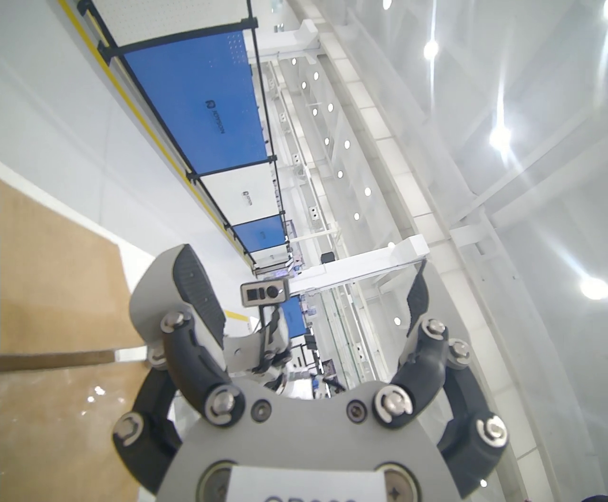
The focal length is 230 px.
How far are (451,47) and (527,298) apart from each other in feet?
13.83

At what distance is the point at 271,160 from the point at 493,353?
16.278 feet

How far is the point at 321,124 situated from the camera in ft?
23.60

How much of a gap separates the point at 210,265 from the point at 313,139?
5.87m

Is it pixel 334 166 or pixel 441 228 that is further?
pixel 334 166

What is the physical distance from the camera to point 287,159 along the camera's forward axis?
6755 mm

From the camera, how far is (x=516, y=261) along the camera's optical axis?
11.240 ft

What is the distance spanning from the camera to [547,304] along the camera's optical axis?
3056 mm

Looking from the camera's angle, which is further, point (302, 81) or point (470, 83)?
point (302, 81)

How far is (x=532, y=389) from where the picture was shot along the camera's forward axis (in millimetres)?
3444

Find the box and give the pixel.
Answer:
(52, 284)

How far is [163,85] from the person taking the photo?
189.0cm

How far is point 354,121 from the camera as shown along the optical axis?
19.058 ft

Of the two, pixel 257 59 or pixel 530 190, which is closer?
pixel 257 59

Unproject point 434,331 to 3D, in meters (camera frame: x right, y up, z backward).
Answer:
(0.044, -0.028, -0.079)

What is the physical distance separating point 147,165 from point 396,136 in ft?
16.30

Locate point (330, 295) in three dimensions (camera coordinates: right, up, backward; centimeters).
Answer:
(61.1, -134.9, -685.9)

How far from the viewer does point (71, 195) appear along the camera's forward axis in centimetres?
105.0
